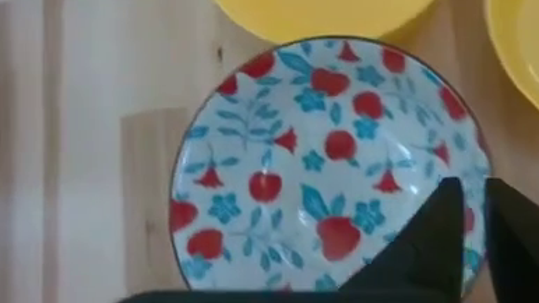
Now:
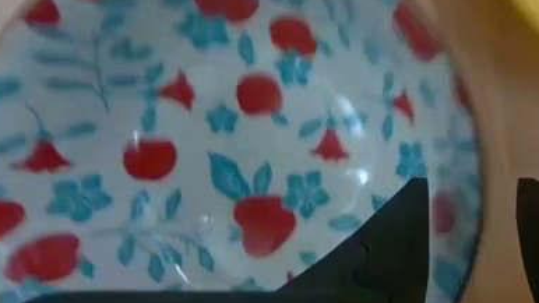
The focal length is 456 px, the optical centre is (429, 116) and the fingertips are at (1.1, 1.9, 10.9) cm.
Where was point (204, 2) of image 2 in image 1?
[316, 83]
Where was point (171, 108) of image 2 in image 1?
[281, 151]
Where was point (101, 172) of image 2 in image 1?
[236, 192]
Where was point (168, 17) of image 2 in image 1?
[292, 92]
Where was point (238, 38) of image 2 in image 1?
[331, 106]
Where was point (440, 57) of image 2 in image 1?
[468, 119]
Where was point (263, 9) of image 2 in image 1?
[351, 88]
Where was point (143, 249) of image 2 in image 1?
[257, 248]
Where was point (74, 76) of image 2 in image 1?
[233, 127]
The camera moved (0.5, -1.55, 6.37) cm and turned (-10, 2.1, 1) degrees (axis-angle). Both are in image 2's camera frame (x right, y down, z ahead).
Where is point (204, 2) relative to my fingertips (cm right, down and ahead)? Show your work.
Match in image 1: (316, 83)
Lens distortion: small
With the camera's turn undone = (316, 83) rotated by (10, -2.1, -1) degrees = (293, 3)
Shift in x = 293 - 204 = 89 px
Pixels from centre = 293 - 429 = -136 px
Depth = (focal length × move right - pixels from centre × move ahead) / shift = (456 × 0.5 - (-136) × 6.37) / 89 = (228 - (-866.32)) / 89 = 1094.32 / 89 = 12.3 cm
Right of the camera = (x - centre x) × depth / focal length = (204 - 429) × 12.3 / 456 = -6.1 cm
Down from the camera = (y - centre y) × depth / focal length = (2 - 116) × 12.3 / 456 = -3.1 cm
Offset = (right, down, depth) - fingertips = (-6.1, -3.1, 12.3) - (1.1, 1.9, 10.9) = (-7.2, -5.0, 1.4) cm
Is that point where the fingertips would close? no
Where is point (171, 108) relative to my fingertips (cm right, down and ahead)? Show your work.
Match in image 1: (281, 151)
Lens distortion: small
With the camera's turn undone = (281, 151) rotated by (10, -2.1, -1) degrees = (262, 74)
Shift in x = 262 - 171 = 91 px
Pixels from centre = 262 - 429 = -167 px
Depth = (focal length × move right - pixels from centre × move ahead) / shift = (456 × 0.5 - (-167) × 6.37) / 91 = (228 - (-1063.79)) / 91 = 1291.79 / 91 = 14.2 cm
Right of the camera = (x - centre x) × depth / focal length = (171 - 429) × 14.2 / 456 = -8.0 cm
Down from the camera = (y - centre y) × depth / focal length = (108 - 116) × 14.2 / 456 = -0.2 cm
Offset = (right, down, depth) - fingertips = (-8.0, -0.2, 14.2) - (1.1, 1.9, 10.9) = (-9.1, -2.1, 3.3) cm
Is that point where the fingertips would close? no
